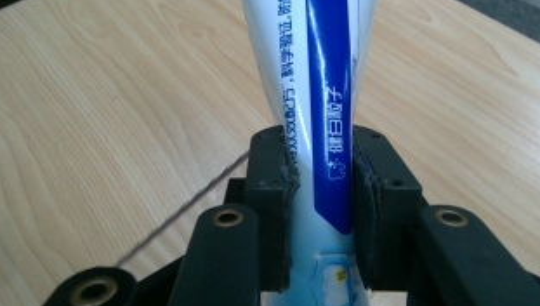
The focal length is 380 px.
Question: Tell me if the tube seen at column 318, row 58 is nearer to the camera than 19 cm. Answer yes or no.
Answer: Yes

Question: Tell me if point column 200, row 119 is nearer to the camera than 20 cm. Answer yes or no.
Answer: No

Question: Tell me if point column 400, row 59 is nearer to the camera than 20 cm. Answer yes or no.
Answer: No

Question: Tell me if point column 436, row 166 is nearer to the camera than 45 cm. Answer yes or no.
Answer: Yes

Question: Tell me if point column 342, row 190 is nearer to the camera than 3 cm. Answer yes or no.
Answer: No

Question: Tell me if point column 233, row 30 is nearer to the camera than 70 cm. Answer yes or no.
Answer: Yes

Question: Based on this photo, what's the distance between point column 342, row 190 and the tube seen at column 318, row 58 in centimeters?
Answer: 2.9 cm

